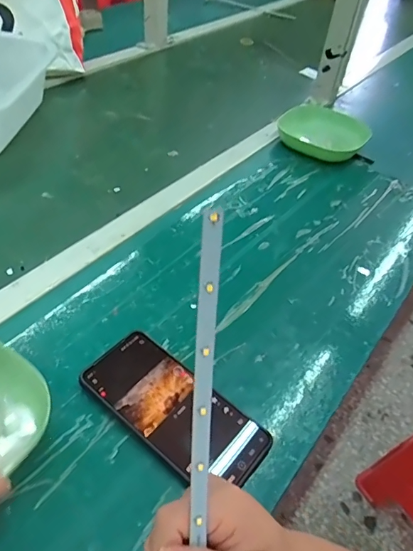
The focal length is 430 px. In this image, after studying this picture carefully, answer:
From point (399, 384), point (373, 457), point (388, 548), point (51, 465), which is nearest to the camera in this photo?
point (51, 465)

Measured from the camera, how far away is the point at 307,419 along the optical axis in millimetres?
385

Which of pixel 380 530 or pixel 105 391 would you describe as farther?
pixel 380 530

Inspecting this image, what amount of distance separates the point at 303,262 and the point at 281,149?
28.2 centimetres

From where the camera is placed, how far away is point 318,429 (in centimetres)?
38.0

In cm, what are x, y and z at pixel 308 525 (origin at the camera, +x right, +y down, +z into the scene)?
(24.9, 61.0, 102.6)

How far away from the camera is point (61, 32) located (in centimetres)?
85.5

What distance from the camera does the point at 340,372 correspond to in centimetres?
42.3

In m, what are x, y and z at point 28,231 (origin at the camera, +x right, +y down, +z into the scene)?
(-0.230, -0.056, 0.541)

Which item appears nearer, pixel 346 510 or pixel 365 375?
pixel 346 510

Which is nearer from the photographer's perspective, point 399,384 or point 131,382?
point 131,382

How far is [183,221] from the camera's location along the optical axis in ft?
1.808

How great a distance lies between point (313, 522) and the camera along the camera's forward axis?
103.0 centimetres

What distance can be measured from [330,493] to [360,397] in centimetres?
32.6

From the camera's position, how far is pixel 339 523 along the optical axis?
1.042 metres

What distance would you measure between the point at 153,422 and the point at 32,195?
0.403 meters

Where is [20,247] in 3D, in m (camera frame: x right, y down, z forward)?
(-0.230, -0.034, 0.518)

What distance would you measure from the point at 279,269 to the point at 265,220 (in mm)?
101

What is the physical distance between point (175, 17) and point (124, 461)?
1.688 metres

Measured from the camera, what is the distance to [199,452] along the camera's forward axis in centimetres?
22.7

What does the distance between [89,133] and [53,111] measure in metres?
0.116

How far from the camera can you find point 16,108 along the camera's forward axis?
2.249ft

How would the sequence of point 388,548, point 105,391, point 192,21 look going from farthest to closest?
point 192,21, point 388,548, point 105,391
